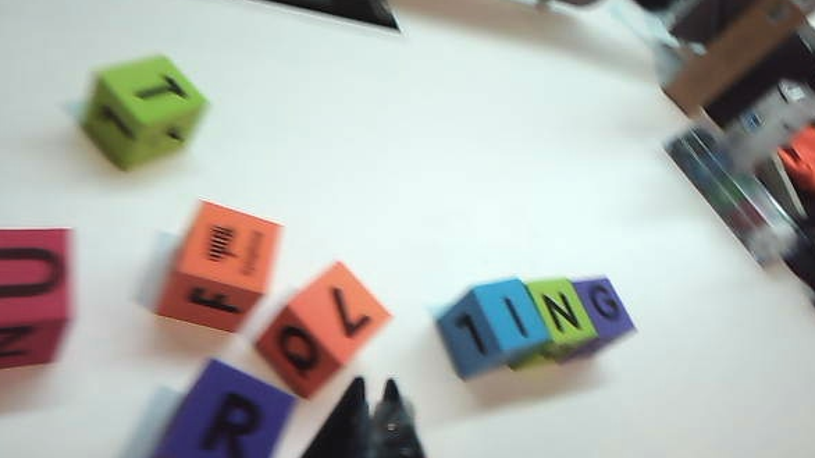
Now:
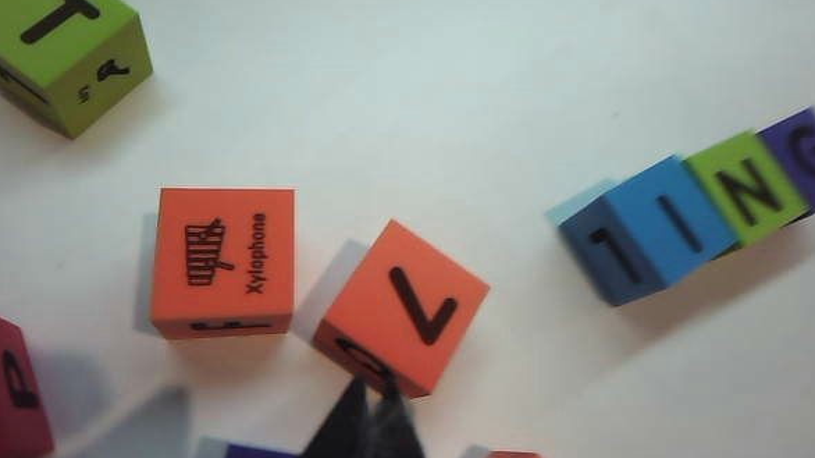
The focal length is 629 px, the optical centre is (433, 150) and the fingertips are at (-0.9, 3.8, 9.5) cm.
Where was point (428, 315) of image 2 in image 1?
[351, 320]
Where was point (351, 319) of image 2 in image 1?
[304, 309]
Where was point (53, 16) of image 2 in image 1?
[157, 88]
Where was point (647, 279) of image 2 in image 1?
[490, 348]
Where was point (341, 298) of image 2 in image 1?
[298, 297]
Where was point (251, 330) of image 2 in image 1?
[217, 317]
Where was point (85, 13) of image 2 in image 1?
[178, 93]
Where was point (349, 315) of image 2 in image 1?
[303, 306]
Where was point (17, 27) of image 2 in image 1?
[133, 87]
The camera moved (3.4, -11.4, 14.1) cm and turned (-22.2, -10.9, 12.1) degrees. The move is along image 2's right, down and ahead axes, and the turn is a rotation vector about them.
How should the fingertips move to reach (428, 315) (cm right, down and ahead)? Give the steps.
In image 1: (351, 320)
Lens distortion: small
Corrected for the turn = (351, 320) rotated by (22.2, 10.9, -12.1) degrees = (483, 73)
Parallax in y = 73 - 315 = -242 px
Pixels from centre = 73 - 150 = -77 px
Depth = (focal length * move down - pixels from centre * move ahead) / parallax = (629 * (-11.4) - (-77) * 14.1) / (-242) = (-7170.6 - (-1085.7)) / (-242) = -6084.9 / (-242) = 25.1 cm
Right of the camera = (x - centre x) * depth / focal length = (428 - 433) * 25.1 / 629 = -0.2 cm
Down from the camera = (y - centre y) * depth / focal length = (315 - 150) * 25.1 / 629 = 6.6 cm
Offset = (right, down, depth) - fingertips = (-0.2, 6.6, 25.1) - (-0.9, 3.8, 9.5) = (0.7, 2.8, 15.6) cm
Between the fingers? no
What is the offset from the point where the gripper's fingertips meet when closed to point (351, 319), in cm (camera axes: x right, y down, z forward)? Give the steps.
In image 1: (304, 309)
Lens distortion: small
Corrected for the turn = (304, 309) rotated by (22.2, 10.9, -12.1) degrees = (437, 72)
Parallax in y = 72 - 319 = -247 px
Pixels from centre = 72 - 150 = -78 px
Depth = (focal length * move down - pixels from centre * move ahead) / parallax = (629 * (-11.4) - (-78) * 14.1) / (-247) = (-7170.6 - (-1099.8)) / (-247) = -6070.8 / (-247) = 24.6 cm
Right of the camera = (x - centre x) * depth / focal length = (351 - 433) * 24.6 / 629 = -3.2 cm
Down from the camera = (y - centre y) * depth / focal length = (319 - 150) * 24.6 / 629 = 6.6 cm
Offset = (right, down, depth) - fingertips = (-3.2, 6.6, 24.6) - (-0.9, 3.8, 9.5) = (-2.3, 2.8, 15.1) cm
Between the fingers? no
